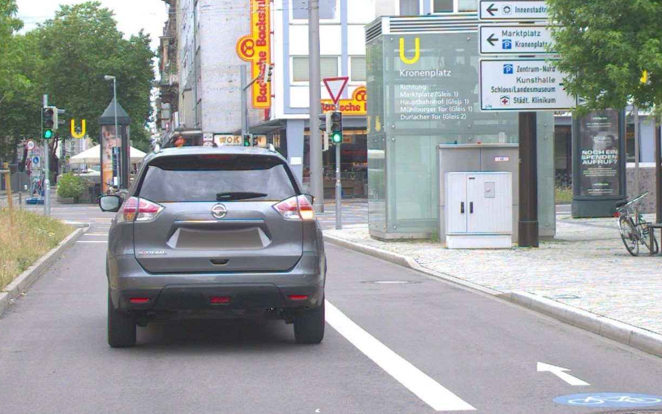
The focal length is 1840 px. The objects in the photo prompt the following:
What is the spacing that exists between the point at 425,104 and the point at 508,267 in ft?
29.0

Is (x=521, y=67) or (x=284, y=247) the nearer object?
(x=284, y=247)

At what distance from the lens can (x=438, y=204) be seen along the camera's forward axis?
1418 inches

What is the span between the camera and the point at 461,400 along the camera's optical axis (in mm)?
12206

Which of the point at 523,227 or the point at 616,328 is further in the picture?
the point at 523,227

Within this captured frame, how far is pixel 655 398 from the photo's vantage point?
12.3m

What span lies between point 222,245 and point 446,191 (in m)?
21.8

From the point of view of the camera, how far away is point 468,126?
36.0 meters

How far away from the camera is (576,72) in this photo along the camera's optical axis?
32891mm

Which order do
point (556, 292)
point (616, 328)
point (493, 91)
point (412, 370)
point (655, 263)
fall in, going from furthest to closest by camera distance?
point (493, 91) → point (655, 263) → point (556, 292) → point (616, 328) → point (412, 370)

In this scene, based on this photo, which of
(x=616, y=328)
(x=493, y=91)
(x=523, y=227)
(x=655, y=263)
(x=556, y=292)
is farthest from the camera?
(x=493, y=91)

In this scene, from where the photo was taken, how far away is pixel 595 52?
29.2 m

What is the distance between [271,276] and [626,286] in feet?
30.7

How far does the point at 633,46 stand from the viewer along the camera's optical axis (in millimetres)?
28283

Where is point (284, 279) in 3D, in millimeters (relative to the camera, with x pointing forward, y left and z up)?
(14427, 365, -563)

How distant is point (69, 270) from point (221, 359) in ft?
44.5

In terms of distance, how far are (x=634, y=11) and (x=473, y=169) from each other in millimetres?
7224

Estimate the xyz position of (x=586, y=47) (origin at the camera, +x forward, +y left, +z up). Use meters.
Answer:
(29.61, -4.11, 2.56)

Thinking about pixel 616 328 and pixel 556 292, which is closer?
pixel 616 328

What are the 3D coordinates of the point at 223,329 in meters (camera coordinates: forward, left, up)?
(14.70, 0.86, -0.96)

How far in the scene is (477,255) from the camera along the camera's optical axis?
30909mm

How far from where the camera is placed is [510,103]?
3286cm

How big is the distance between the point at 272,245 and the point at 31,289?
8.74m
